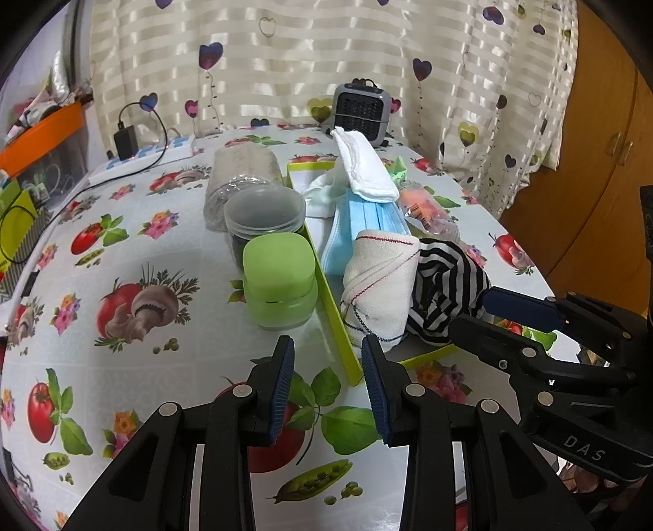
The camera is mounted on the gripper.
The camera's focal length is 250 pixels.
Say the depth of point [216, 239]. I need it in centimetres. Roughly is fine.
25 cm
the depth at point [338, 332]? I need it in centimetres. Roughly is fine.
18 cm
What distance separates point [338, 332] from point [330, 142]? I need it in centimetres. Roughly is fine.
45 cm
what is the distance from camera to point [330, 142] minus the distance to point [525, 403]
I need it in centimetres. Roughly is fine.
42 cm
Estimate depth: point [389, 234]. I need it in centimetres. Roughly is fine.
15 cm
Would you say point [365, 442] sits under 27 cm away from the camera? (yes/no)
Yes
